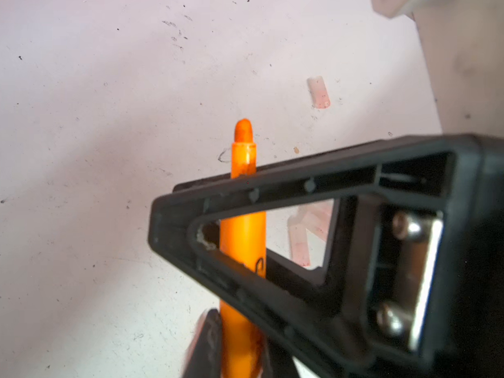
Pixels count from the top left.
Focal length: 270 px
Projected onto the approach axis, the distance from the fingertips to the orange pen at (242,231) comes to 0.6 centimeters.
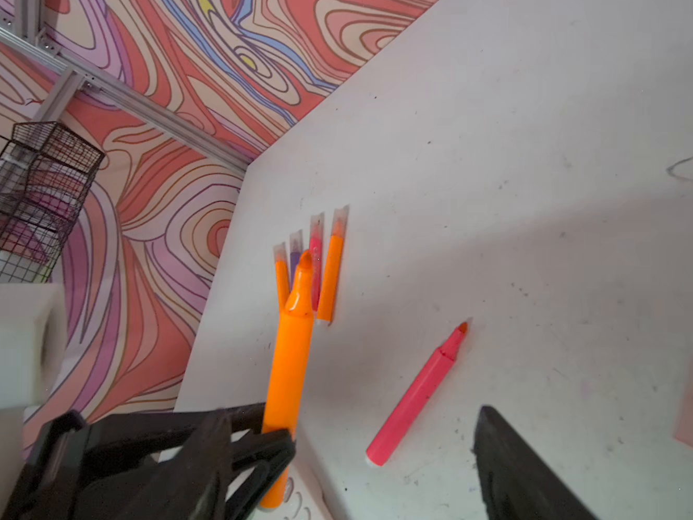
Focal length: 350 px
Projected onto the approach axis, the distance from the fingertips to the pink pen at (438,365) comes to 11.6 centimeters.
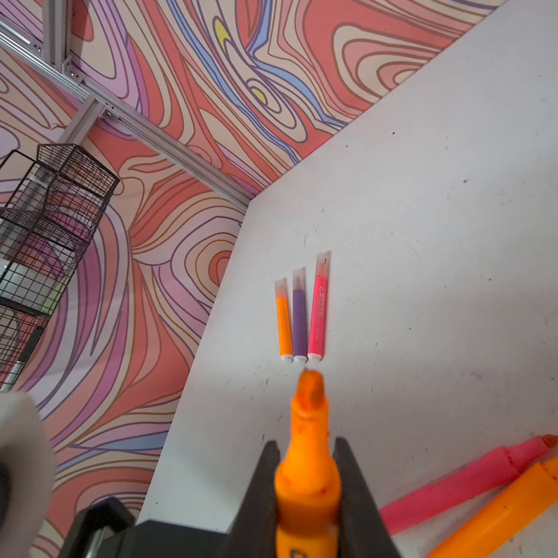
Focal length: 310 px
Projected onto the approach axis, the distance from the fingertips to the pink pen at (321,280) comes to 28.1 centimeters.
